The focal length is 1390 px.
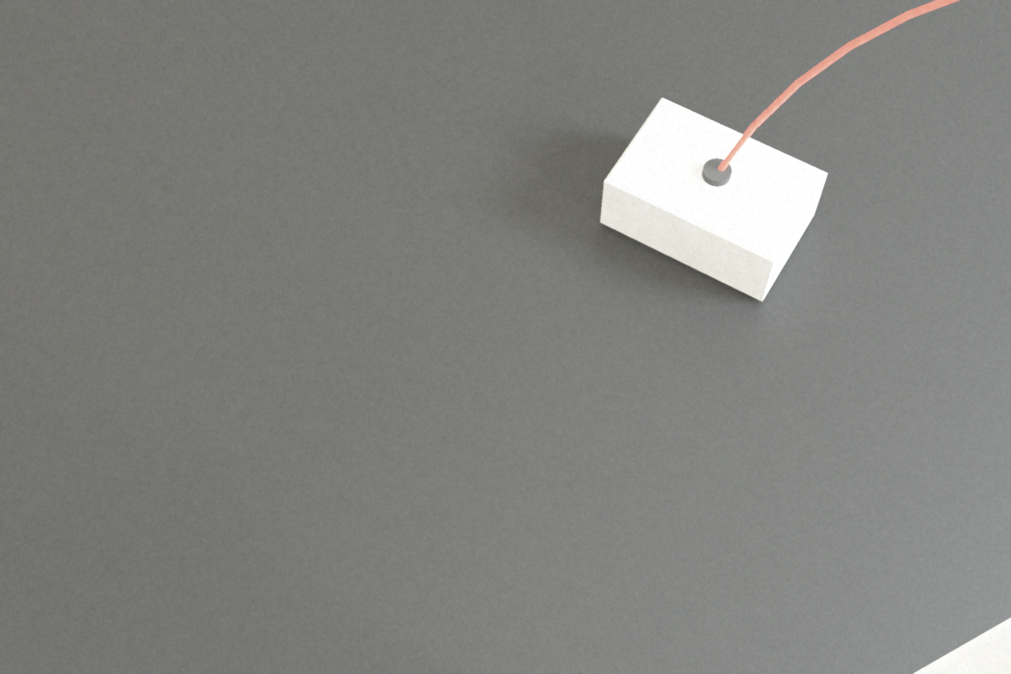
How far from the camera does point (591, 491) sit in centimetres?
72.6

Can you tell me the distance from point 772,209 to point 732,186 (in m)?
0.026

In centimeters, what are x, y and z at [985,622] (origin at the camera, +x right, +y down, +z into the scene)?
(23.8, 14.2, 69.0)

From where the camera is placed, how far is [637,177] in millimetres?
768

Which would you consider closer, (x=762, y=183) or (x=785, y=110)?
(x=762, y=183)

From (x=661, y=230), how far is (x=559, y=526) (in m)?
0.179

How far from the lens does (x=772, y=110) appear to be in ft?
2.398

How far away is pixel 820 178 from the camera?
0.767m

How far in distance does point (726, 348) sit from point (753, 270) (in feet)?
0.149

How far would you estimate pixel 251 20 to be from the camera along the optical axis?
0.884 meters

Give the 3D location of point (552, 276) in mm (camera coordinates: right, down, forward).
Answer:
(27, -34, 790)

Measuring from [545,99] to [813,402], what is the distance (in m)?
0.251

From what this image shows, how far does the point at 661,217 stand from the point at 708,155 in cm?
4.6

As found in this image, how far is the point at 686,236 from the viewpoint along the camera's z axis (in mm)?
768

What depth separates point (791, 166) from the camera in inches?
30.35

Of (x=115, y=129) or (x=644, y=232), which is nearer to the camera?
(x=644, y=232)

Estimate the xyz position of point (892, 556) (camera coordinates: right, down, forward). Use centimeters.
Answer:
(19.7, 11.2, 70.7)

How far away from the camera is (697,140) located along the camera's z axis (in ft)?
2.559

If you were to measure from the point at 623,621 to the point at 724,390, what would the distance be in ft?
0.466

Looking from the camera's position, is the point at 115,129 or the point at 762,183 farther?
the point at 115,129

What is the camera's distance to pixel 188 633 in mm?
690
